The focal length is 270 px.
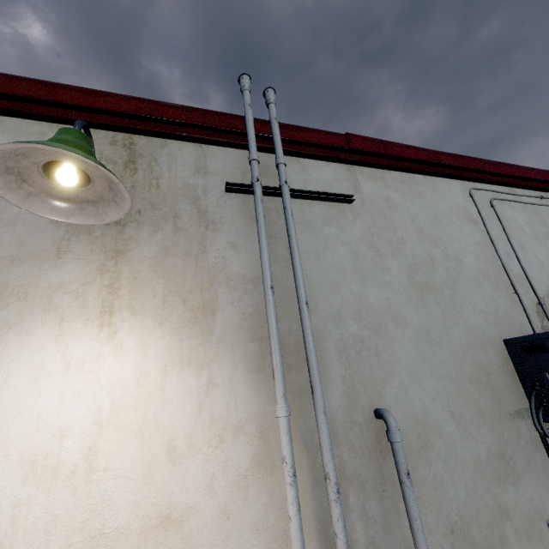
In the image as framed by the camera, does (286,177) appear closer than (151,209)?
No

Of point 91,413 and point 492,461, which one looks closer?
point 91,413

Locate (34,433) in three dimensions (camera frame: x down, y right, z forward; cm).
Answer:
(66, -99, 114)

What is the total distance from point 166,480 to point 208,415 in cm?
29

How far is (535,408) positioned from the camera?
182 cm

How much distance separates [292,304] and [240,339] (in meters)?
0.39

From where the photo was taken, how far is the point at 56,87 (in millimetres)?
1733

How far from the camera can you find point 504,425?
1.79 m

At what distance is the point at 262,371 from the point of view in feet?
4.90

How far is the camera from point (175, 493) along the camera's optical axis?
119cm

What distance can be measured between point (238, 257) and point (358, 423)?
1.18 m

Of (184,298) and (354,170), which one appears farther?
(354,170)

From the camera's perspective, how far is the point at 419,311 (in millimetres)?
1957

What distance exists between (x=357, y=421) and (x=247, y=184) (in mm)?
1625

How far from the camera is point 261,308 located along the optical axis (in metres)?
1.63

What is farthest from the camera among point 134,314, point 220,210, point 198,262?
point 220,210

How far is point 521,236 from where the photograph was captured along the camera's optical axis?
2670 mm

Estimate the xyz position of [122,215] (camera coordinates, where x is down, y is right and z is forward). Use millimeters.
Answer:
(-263, -683, 1230)

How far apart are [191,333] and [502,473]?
2.02 meters

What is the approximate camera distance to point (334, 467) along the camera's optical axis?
1.30m

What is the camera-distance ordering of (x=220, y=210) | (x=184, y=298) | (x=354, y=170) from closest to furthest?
(x=184, y=298)
(x=220, y=210)
(x=354, y=170)

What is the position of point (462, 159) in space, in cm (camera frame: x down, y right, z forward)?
(-116, 190, 276)

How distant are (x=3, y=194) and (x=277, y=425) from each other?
1.54 metres
